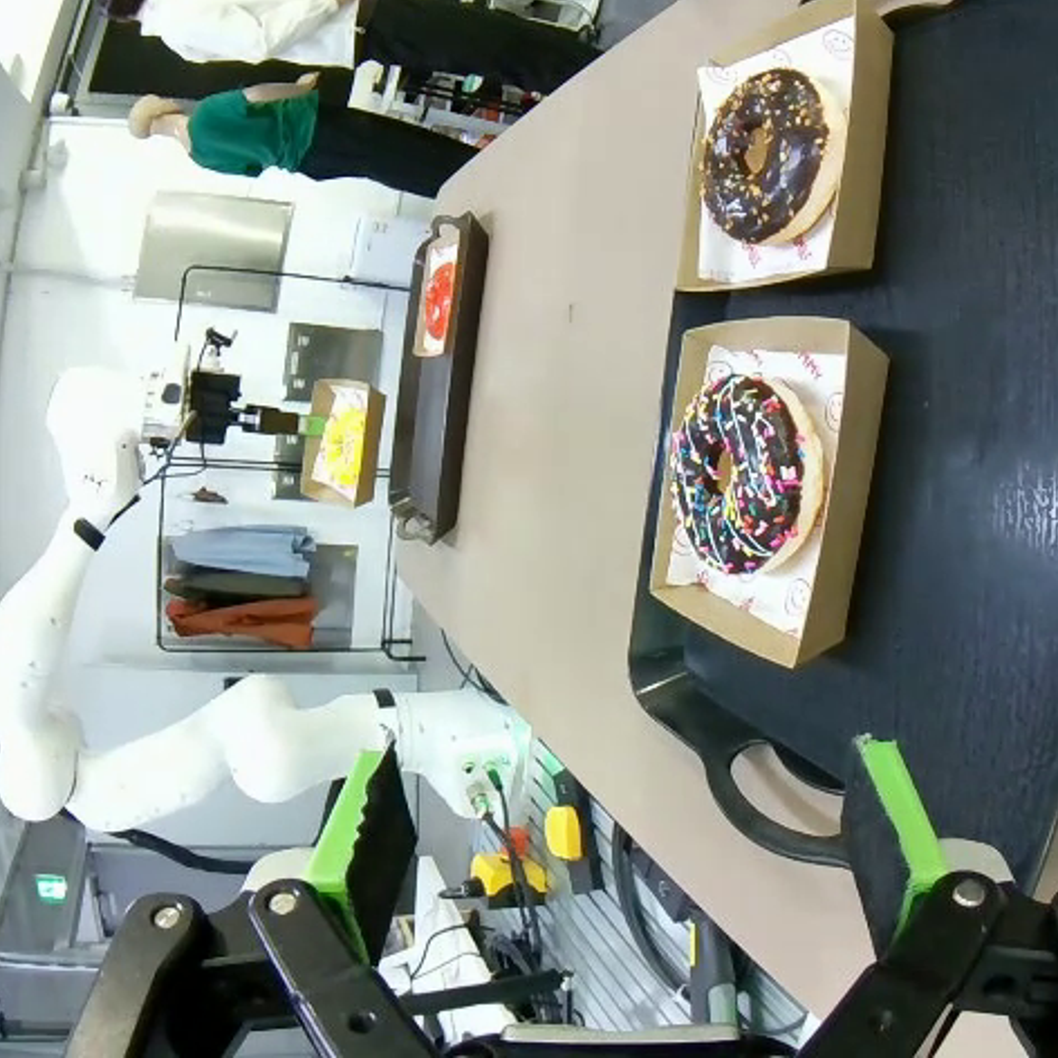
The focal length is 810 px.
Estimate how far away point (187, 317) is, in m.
3.793
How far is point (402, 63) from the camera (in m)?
2.075
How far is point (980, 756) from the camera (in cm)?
27.6
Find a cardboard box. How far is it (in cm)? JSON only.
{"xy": [776, 335], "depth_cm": 35.3}
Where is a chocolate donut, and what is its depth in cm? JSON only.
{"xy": [752, 521], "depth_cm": 35.4}
